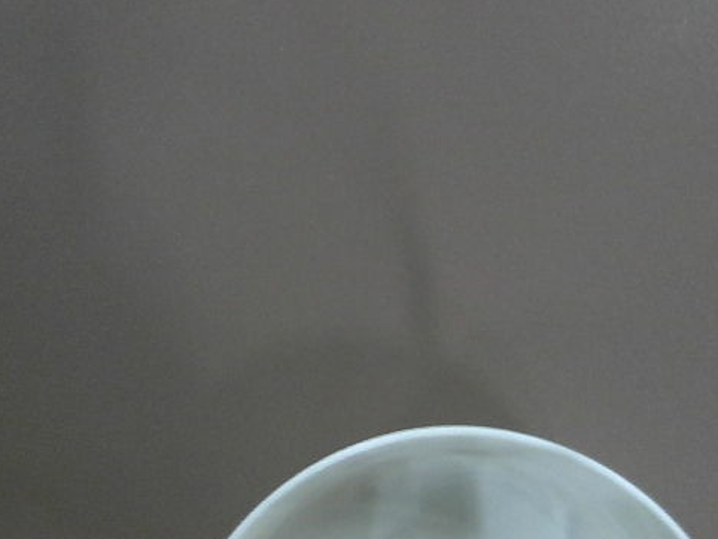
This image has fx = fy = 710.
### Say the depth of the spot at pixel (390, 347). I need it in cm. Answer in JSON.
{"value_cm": 19.3}

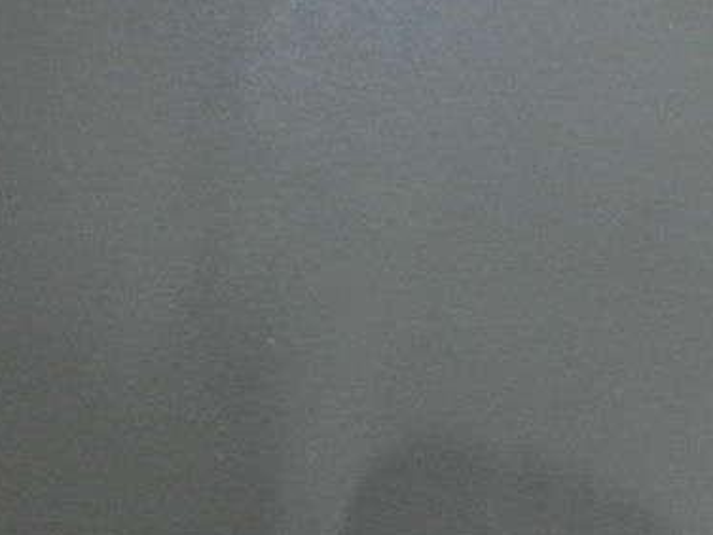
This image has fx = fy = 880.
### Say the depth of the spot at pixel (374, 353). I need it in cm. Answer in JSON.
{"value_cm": 18.9}

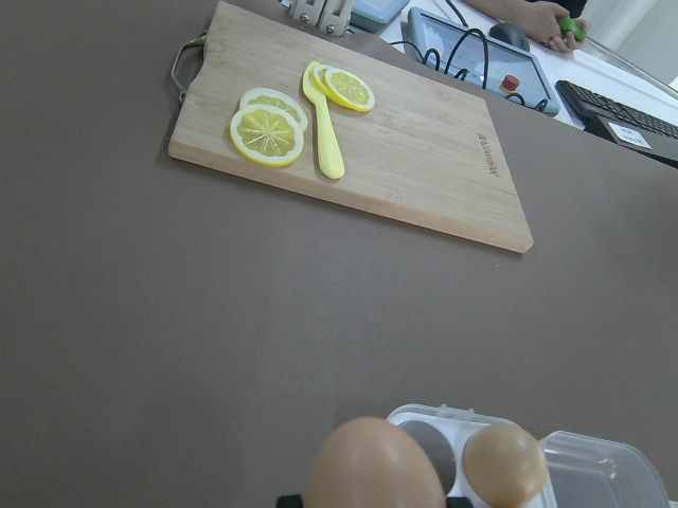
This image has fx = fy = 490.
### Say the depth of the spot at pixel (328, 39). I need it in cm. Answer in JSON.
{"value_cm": 57.7}

